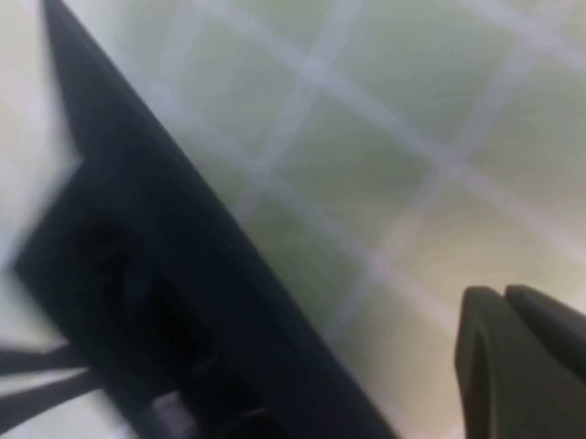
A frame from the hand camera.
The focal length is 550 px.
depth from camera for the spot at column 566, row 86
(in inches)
About 6.1 inches.
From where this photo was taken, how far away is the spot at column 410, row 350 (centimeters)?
About 19.0 centimeters.
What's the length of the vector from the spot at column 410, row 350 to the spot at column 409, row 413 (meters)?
About 0.022 meters.
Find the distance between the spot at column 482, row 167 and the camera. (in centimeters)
About 16.9 centimeters.
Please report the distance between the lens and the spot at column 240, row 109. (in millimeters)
About 203 millimeters.
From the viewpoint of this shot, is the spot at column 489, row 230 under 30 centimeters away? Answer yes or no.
Yes.
